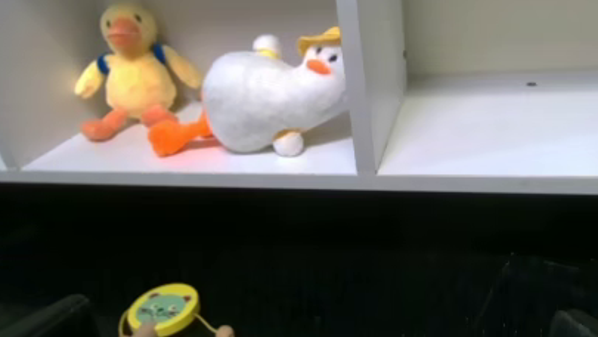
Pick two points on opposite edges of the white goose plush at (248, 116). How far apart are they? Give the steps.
True size ≈ 7.4 cm
Endpoints: (241, 53), (252, 151)
Apparent size = √((252 - 241)² + (151 - 53)²) = 99 px
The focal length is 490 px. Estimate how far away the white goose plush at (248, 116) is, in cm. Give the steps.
Distance = focal length · true size / apparent size = 490 · 7.4 / 99 = 36.6 cm
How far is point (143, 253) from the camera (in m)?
0.44
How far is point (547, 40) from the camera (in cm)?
44.9
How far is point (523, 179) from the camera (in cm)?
30.0
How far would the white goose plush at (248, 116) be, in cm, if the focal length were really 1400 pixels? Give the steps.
Distance = focal length · true size / apparent size = 1400 · 7.4 / 99 = 104.6 cm
